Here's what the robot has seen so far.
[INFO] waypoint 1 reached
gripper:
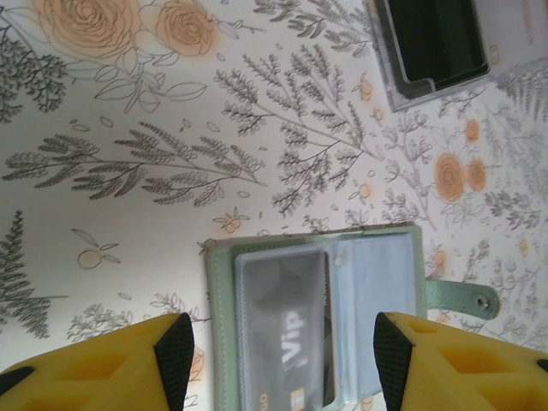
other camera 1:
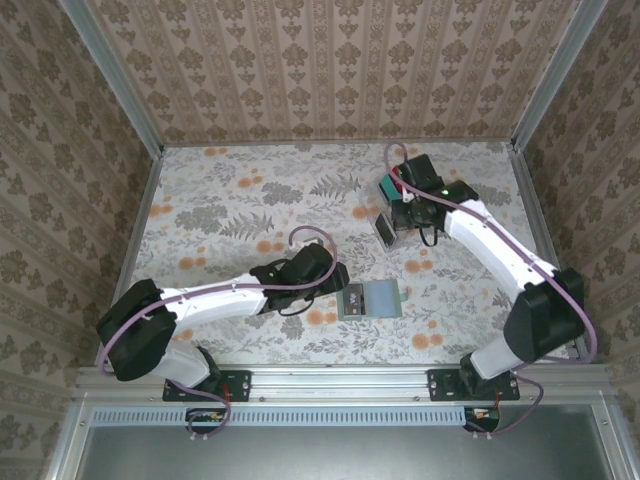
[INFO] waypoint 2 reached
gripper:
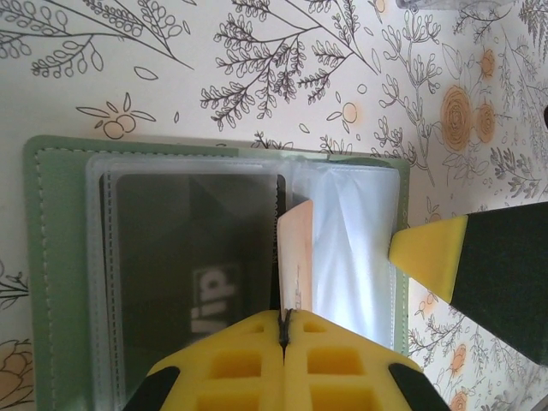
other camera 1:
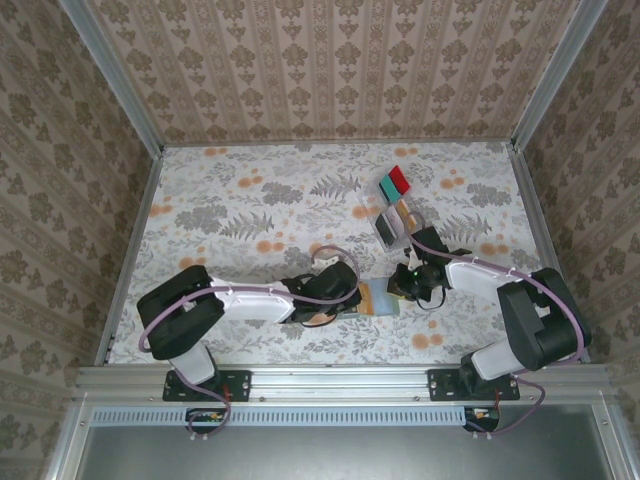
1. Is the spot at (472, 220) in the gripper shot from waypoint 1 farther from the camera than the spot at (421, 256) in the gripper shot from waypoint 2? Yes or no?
yes
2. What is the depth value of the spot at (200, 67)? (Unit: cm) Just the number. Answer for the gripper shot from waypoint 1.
16.4
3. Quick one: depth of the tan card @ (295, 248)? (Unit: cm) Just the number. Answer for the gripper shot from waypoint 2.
10.7
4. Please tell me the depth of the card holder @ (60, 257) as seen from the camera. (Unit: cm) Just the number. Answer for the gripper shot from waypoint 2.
8.6
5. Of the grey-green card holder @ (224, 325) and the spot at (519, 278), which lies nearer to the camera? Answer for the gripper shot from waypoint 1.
grey-green card holder @ (224, 325)
